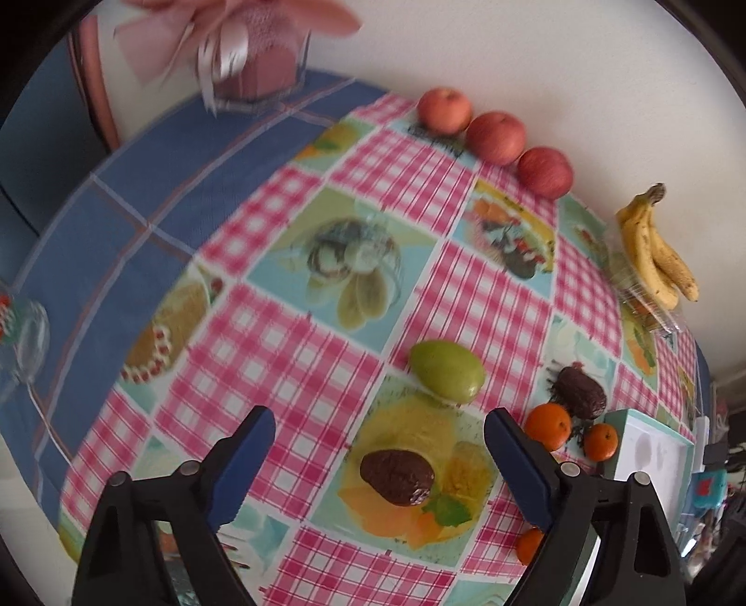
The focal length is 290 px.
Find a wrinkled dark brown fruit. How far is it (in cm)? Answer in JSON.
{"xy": [400, 476], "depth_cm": 14.6}
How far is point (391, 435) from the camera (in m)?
0.18
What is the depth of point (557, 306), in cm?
24.0
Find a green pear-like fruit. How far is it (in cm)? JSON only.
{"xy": [446, 367], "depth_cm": 16.6}
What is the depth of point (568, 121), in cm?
25.1
